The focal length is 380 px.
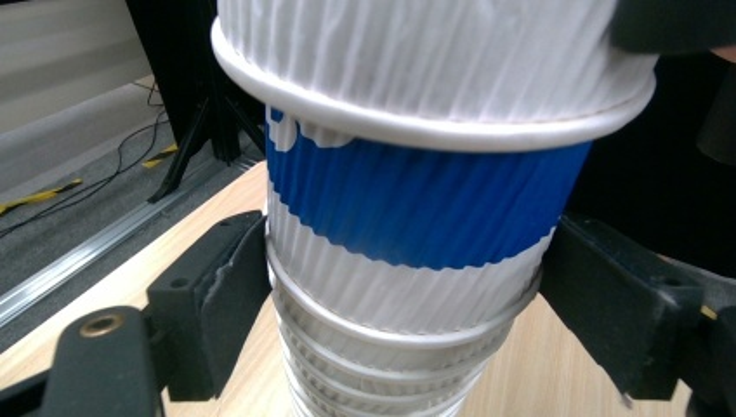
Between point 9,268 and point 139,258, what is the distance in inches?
42.77

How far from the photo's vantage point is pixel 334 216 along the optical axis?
64 millimetres

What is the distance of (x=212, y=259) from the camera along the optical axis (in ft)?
0.245

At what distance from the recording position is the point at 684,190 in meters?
1.096

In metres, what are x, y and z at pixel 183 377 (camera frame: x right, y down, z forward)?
(-0.035, 0.032, 0.070)

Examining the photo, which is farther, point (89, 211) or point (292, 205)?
point (89, 211)

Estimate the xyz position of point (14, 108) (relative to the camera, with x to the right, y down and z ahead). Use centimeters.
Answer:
(-121.7, -34.3, 128.8)

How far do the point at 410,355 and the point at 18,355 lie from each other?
1.367ft

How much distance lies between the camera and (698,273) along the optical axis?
135.6 centimetres

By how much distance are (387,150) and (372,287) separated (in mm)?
28

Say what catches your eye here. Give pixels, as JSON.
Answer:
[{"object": "blue band", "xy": [408, 226]}]

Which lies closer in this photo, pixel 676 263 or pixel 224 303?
pixel 224 303

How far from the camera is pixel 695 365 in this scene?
0.206 feet

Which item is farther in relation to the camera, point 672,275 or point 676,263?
point 676,263

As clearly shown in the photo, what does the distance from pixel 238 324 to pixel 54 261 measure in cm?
142.4

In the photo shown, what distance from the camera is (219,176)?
1553 millimetres

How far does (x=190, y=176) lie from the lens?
60.11 inches

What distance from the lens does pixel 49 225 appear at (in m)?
1.260
